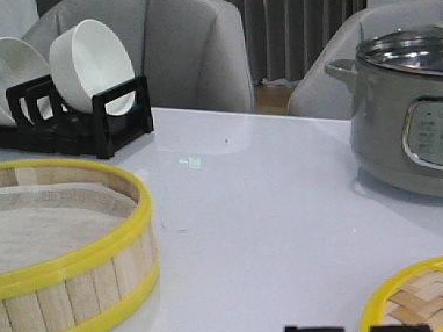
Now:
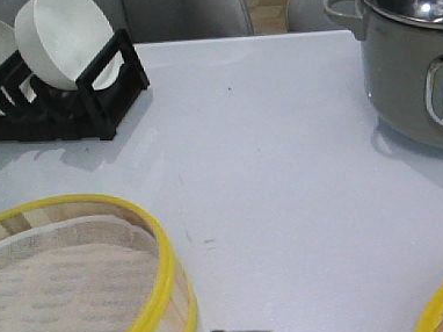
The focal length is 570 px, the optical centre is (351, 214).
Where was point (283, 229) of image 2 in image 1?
[256, 231]
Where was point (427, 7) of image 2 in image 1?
hidden
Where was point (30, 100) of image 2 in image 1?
[44, 117]
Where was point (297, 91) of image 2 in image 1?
[287, 149]
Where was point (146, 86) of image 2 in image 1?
[150, 131]
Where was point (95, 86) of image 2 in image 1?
[107, 109]
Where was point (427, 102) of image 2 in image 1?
[404, 139]
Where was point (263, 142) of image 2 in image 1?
[250, 176]
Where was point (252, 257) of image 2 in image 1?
[221, 245]
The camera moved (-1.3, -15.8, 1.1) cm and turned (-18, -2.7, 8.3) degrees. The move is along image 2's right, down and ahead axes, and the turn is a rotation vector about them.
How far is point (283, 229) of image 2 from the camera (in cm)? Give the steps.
Match in image 1: (256, 231)
Lens distortion: small
With the camera's turn undone = (256, 231) rotated by (18, 2.7, -8.3) degrees = (271, 61)
Shift in y = 61 - 229 = -168 px
Pixels from centre = 61 - 214 = -153 px
Depth = (focal length × move down - pixels from centre × move ahead) / shift = (570 × (-15.8) - (-153) × 1.1) / (-168) = (-9006 - (-168.3)) / (-168) = -8837.7 / (-168) = 52.6 cm
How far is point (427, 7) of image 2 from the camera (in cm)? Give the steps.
Match in image 1: hidden, so can't triangulate
Estimated depth ≈ 59.9 cm
